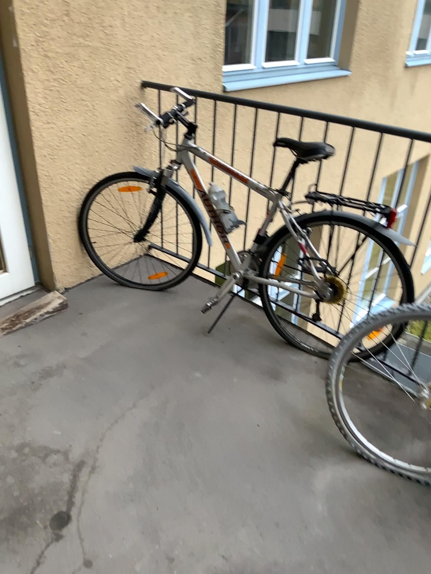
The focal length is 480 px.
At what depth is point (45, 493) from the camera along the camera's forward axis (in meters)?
1.54

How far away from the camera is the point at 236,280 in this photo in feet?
7.65

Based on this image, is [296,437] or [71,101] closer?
[296,437]

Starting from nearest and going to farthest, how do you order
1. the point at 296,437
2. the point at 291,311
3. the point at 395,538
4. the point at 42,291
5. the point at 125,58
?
the point at 395,538 < the point at 296,437 < the point at 291,311 < the point at 125,58 < the point at 42,291

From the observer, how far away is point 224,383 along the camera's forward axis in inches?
79.7

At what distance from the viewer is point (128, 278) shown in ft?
9.01

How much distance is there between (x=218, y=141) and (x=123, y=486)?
2249 mm

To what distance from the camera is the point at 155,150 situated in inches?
113

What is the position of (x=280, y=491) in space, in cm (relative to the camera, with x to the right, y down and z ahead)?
(22, 69, 157)

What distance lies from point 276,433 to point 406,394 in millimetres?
575

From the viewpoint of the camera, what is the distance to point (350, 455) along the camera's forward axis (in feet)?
5.63

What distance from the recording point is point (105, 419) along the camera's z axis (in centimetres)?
182

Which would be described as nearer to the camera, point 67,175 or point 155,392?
point 155,392

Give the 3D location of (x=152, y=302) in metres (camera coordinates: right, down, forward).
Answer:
(-0.33, 0.12, 2.56)

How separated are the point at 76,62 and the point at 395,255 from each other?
171cm

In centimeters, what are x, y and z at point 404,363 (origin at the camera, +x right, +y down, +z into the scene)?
(76, 33, 191)

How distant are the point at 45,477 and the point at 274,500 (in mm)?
762

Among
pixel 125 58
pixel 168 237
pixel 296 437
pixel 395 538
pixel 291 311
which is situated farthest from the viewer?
pixel 168 237

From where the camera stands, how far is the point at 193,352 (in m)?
2.20

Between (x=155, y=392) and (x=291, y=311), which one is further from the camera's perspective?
(x=291, y=311)

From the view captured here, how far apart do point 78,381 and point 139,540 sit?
0.77 meters

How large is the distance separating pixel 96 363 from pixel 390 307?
4.13 ft

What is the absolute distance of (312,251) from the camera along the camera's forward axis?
216 cm
